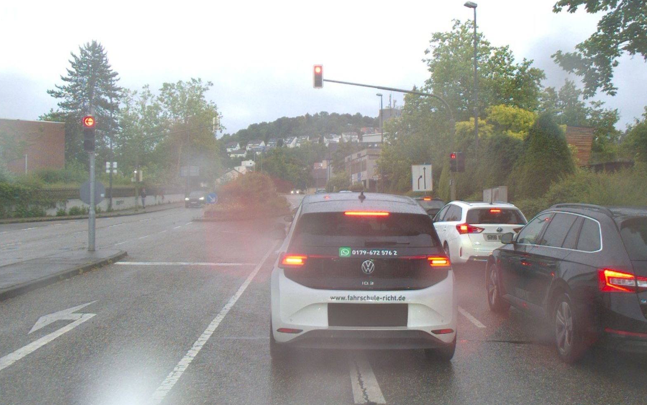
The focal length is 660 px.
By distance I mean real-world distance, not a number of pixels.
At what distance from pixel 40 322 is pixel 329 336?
424 cm

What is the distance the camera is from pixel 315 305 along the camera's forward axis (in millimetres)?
5714

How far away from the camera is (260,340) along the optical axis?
18.6 ft

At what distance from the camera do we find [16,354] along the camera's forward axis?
648cm

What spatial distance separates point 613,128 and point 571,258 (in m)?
79.7

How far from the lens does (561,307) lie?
21.5 ft

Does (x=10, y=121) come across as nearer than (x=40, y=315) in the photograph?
No

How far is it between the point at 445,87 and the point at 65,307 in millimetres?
53822

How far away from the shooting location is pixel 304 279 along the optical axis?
5785 millimetres

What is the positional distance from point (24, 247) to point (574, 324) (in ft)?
58.4

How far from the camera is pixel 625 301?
5626mm

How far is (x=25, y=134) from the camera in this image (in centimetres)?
7708

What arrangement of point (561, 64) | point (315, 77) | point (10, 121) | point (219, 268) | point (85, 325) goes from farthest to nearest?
point (10, 121), point (315, 77), point (561, 64), point (219, 268), point (85, 325)

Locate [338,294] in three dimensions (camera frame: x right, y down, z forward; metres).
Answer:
(0.13, 0.76, 5.75)

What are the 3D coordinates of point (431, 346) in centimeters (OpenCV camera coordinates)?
(95, 120, 580)

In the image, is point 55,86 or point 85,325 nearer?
point 85,325

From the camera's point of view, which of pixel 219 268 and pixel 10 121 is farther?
pixel 10 121

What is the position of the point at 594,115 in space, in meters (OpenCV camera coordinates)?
(32.04, -9.84, 77.79)

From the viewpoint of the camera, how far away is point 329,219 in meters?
5.86

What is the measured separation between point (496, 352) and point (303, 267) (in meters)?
1.84

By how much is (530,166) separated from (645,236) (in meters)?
21.1

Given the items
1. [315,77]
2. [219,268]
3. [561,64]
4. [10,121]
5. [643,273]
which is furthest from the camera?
[10,121]

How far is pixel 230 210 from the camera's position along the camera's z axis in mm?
36314
